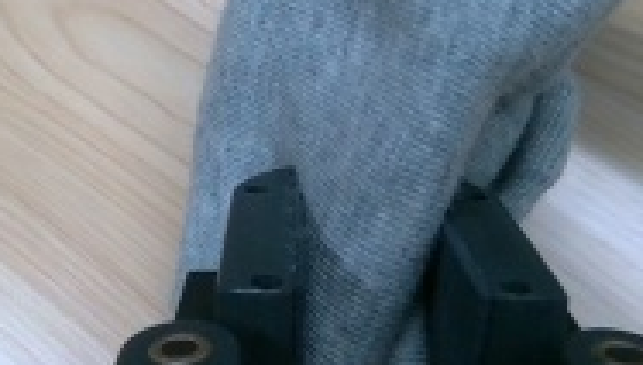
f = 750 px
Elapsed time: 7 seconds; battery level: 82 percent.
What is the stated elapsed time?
7 seconds

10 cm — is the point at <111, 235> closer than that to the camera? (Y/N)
N

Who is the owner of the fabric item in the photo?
The photo does not show who owns the fabric item.

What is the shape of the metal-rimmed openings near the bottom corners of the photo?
They are round.

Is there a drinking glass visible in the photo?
No, there is no drinking glass visible in the photo.

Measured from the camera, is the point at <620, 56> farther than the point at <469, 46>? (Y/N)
Y

